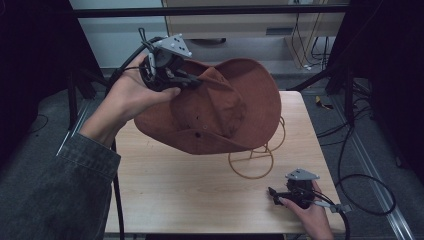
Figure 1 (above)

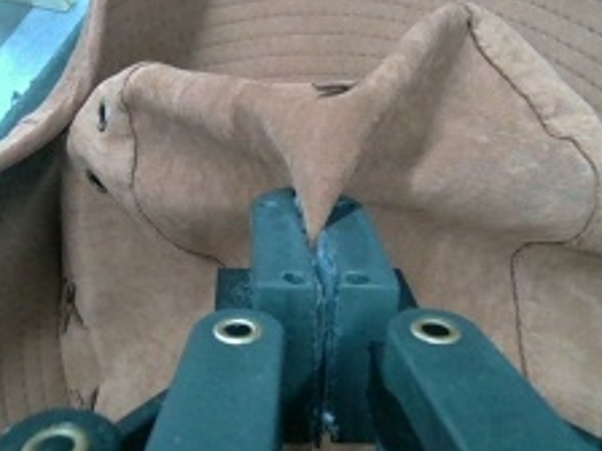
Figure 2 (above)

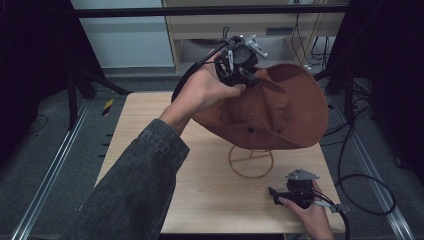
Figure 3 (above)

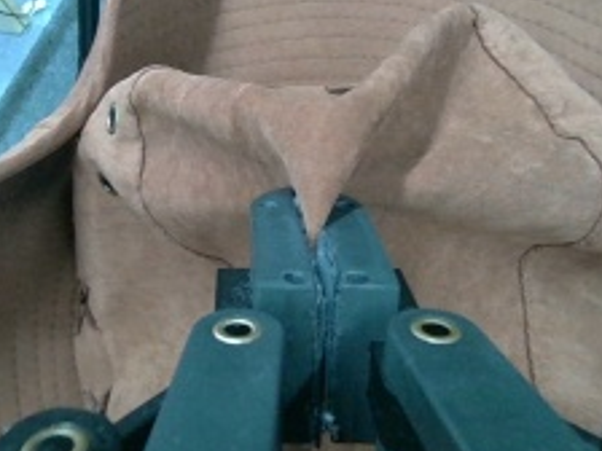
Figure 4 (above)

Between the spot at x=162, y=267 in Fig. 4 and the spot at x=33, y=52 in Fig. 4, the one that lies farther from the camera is the spot at x=33, y=52 in Fig. 4.
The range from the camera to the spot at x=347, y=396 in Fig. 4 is 3.5 inches.
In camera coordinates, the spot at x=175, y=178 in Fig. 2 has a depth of 5.8 inches.
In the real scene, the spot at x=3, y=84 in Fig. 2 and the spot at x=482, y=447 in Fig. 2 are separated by 70.9 inches, point to point.
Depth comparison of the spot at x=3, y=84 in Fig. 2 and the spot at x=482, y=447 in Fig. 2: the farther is the spot at x=3, y=84 in Fig. 2.
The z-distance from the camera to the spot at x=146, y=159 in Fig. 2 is 5.8 inches.
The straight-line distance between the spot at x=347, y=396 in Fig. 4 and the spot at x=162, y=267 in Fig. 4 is 3.5 inches.
